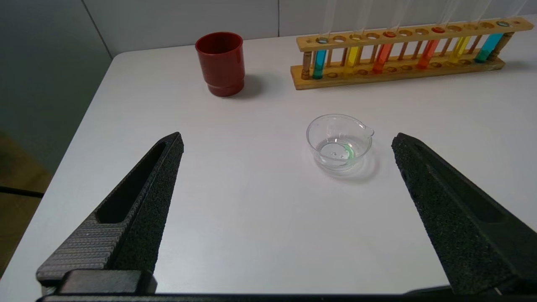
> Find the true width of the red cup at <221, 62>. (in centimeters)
Roughly 7.4 centimeters.
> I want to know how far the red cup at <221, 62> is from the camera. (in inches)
Roughly 17.6 inches.
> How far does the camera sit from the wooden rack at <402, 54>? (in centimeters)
Roughly 51.7 centimeters.
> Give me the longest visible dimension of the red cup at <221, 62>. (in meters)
Roughly 0.115 meters.
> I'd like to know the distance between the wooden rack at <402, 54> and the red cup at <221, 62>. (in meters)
Roughly 0.346 meters.
